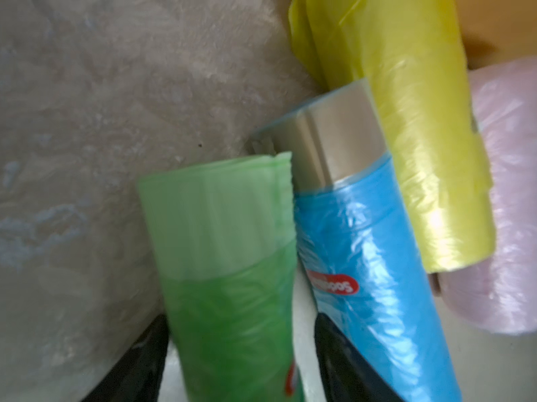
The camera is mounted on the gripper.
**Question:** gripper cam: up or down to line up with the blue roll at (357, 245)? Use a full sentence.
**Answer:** To face the blue roll at (357, 245) head-on, the arm should shift in its camera frame up.

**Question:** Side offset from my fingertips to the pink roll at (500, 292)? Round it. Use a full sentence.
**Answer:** To line the gripper up with the pink roll at (500, 292), it needs to move 0.14 meters right.

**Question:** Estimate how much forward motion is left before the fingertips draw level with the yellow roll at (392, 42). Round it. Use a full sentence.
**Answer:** The axial distance from the jaws to the yellow roll at (392, 42) is 0.03 meters.

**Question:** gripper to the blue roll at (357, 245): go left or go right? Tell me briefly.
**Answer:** The blue roll at (357, 245) lies to the gripper's right.

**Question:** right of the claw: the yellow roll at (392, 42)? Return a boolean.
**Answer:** True

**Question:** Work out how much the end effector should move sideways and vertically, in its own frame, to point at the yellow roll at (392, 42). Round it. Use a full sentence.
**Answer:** It's 0.05 meters right and 0.10 meters up in the gripper's frame.

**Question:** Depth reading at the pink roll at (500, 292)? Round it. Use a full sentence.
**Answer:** The estimated depth of the pink roll at (500, 292) from the camera is 0.12 meters.

